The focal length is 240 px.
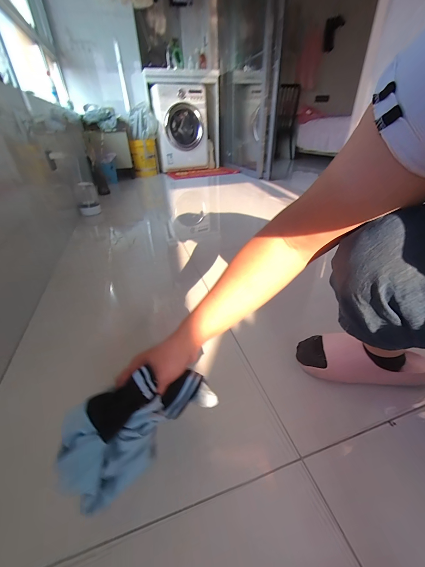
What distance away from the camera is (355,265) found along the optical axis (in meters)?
0.251

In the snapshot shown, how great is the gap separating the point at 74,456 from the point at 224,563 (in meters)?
0.310

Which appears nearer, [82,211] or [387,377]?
[387,377]

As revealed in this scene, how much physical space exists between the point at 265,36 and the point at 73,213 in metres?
2.001

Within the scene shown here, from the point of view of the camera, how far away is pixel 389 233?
0.747 feet

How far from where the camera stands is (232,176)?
2.673 m

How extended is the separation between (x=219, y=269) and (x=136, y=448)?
700 mm

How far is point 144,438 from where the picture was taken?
279 mm

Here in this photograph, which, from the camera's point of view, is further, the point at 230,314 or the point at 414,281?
the point at 230,314

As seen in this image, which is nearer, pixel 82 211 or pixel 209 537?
pixel 209 537

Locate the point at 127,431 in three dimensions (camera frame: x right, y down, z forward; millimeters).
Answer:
(-100, 174, 281)

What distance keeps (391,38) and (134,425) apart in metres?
1.742

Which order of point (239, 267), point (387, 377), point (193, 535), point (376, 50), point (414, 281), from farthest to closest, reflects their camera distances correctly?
point (376, 50) > point (387, 377) > point (193, 535) > point (239, 267) > point (414, 281)

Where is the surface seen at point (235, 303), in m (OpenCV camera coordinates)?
(0.034, 0.029, 0.348)

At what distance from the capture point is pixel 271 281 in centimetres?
34.3

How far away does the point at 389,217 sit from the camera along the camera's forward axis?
23.6cm

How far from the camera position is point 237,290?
1.119 feet

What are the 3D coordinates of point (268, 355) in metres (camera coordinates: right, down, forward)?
(0.136, 0.175, 0.584)

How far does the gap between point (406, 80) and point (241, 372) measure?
1.778 ft

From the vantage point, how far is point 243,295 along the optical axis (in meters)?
0.345

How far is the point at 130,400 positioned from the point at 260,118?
282.3 cm

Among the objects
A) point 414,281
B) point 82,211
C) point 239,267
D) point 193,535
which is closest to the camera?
point 414,281

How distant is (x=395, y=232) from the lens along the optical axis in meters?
0.224
